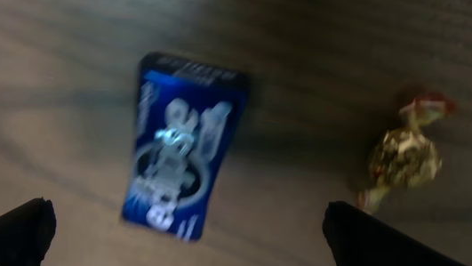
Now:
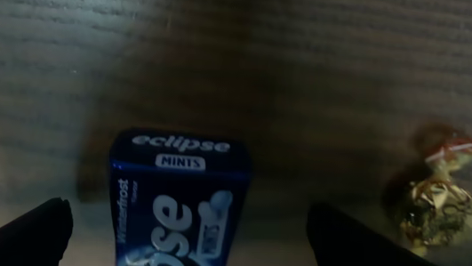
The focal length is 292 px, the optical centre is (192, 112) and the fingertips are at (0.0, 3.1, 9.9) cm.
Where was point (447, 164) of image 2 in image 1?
[417, 116]
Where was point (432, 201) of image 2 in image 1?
[397, 145]
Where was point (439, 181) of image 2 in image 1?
[408, 130]
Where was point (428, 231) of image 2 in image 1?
[391, 170]
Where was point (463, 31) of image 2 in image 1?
[454, 0]
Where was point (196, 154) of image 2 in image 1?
[207, 74]
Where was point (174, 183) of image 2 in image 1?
[188, 90]
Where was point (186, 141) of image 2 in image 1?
[201, 66]
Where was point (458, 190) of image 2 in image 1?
[422, 138]
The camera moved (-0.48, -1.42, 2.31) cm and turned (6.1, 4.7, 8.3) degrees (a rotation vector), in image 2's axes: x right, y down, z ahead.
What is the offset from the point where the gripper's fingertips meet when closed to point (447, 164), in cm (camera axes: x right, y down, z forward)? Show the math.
Same point in image 1: (417, 116)
Lens distortion: small
Without the rotation = (417, 116) rotated by (-6.1, -4.7, -8.3) degrees = (382, 117)
Parallax in x = 382 - 447 = -65 px
Pixels from centre = 382 - 192 = 190 px
Depth = (focal length * move right - pixels from centre * move ahead) / parallax = (292 * (-0.48) - 190 * 2.31) / (-65) = (-140.16 - 438.9) / (-65) = -579.06 / (-65) = 8.9 cm
Right of the camera = (x - centre x) * depth / focal length = (447 - 192) * 8.9 / 292 = 7.8 cm
Down from the camera = (y - centre y) * depth / focal length = (164 - 112) * 8.9 / 292 = 1.6 cm
From the fingertips = (right, down, depth) - fingertips = (7.8, 1.6, 8.9) - (0.0, 3.1, 9.9) = (7.8, -1.5, -1.0) cm
If I closed now, would that point be between the fingertips? no
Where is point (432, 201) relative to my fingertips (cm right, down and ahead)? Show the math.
Same point in image 1: (397, 145)
Lens distortion: small
Without the rotation = (397, 145) rotated by (-6.1, -4.7, -8.3) degrees = (370, 147)
Parallax in x = 370 - 432 = -62 px
Pixels from centre = 370 - 192 = 178 px
Depth = (focal length * move right - pixels from centre * move ahead) / parallax = (292 * (-0.48) - 178 * 2.31) / (-62) = (-140.16 - 411.18) / (-62) = -551.34 / (-62) = 8.9 cm
Right of the camera = (x - centre x) * depth / focal length = (432 - 192) * 8.9 / 292 = 7.3 cm
Down from the camera = (y - centre y) * depth / focal length = (201 - 112) * 8.9 / 292 = 2.7 cm
From the fingertips = (right, down, depth) - fingertips = (7.3, 2.7, 8.9) - (0.0, 3.1, 9.9) = (7.3, -0.4, -1.0) cm
If I closed now, would that point be between the fingertips? no
